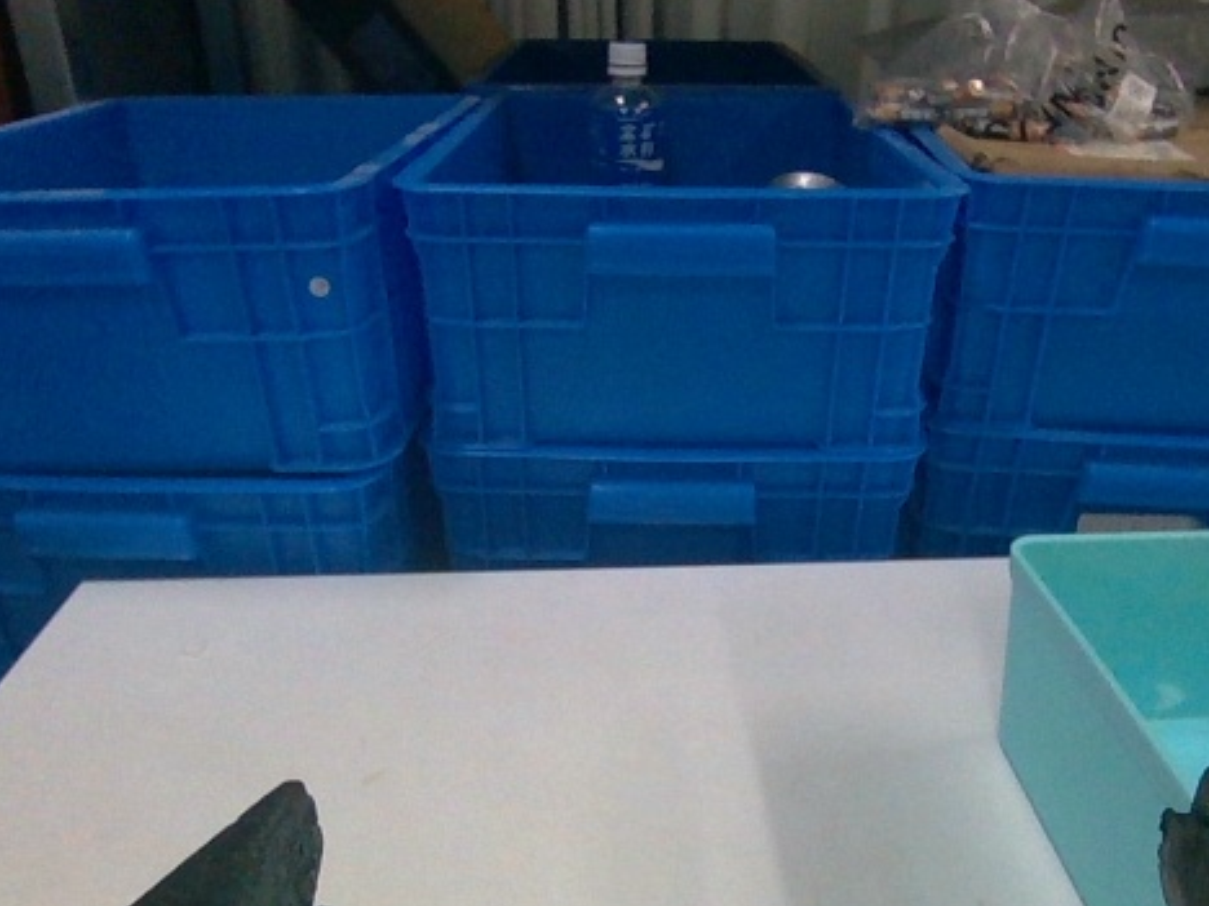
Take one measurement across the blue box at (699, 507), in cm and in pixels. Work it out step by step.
Actual span ≈ 29.2 cm
Edge pixels: (443, 507), (900, 507)
Span in the image = 900 − 443 = 457 px
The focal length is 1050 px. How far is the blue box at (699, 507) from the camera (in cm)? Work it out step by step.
Depth = focal length × actual span / span in the image = 1050 × 29.2 / 457 = 67.1 cm
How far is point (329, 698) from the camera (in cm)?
51.6
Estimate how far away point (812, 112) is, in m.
0.916
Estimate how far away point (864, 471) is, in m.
0.650
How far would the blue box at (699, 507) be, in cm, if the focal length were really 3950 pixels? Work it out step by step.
Depth = focal length × actual span / span in the image = 3950 × 29.2 / 457 = 252.4 cm
